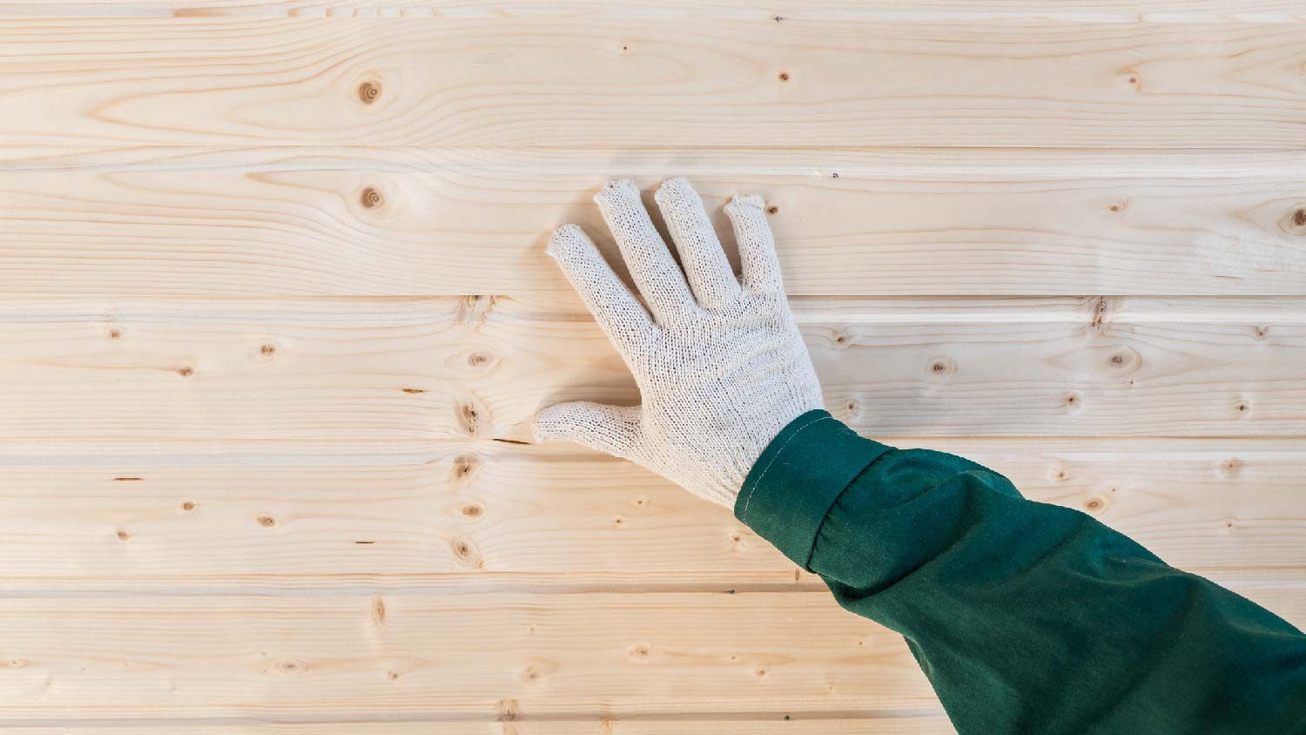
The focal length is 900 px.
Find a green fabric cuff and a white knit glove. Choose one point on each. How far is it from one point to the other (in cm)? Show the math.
Green fabric cuff: pixel (802, 481), depth: about 52.1 cm
White knit glove: pixel (689, 341), depth: about 57.1 cm
Gap across the image: about 10.4 cm
Depth gap = 57.1 - 52.1 = 5.0 cm
Total distance = sqrt(gap across the image^2 + depth gap^2) = sqrt(10.4^2 + 5.0^2) = 11.5 cm
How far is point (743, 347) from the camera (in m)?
0.57
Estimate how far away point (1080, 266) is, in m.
0.61
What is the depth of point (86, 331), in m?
0.60
